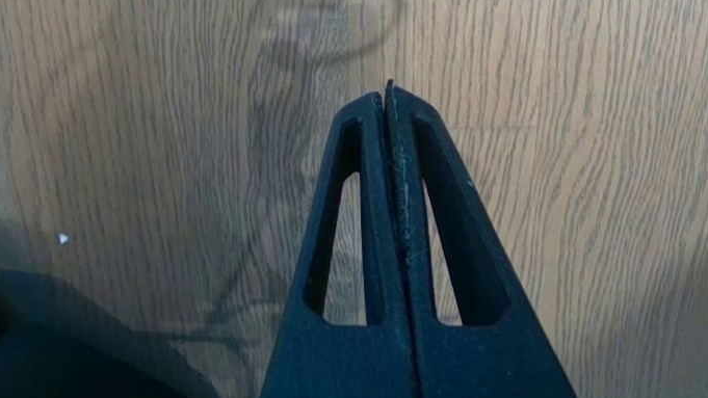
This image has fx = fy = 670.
which one closer to camera, the spot at (404, 61) or the spot at (628, 363)?
Options: the spot at (404, 61) | the spot at (628, 363)
Answer: the spot at (404, 61)
Give the depth of the spot at (239, 3) relative to the camera.
Options: 875 mm | 413 mm
Answer: 413 mm
Can you tell how far the spot at (529, 140) is from the camera?
Options: 459 mm | 2248 mm | 1323 mm | 779 mm
Answer: 459 mm
Report the depth value at the spot at (528, 168).
Options: 279 mm | 469 mm | 166 mm | 789 mm
Answer: 469 mm
I'd like to know the distance between the spot at (528, 168) and the spot at (404, 61).
Options: 58 mm | 118 mm
Answer: 118 mm
How far off is the spot at (490, 6) from whoever took this picture?
Options: 413 mm | 834 mm | 1685 mm
Answer: 413 mm
Can you tell how far the spot at (524, 126) is from the camera?
Options: 859 mm | 1626 mm | 453 mm | 239 mm
Answer: 453 mm
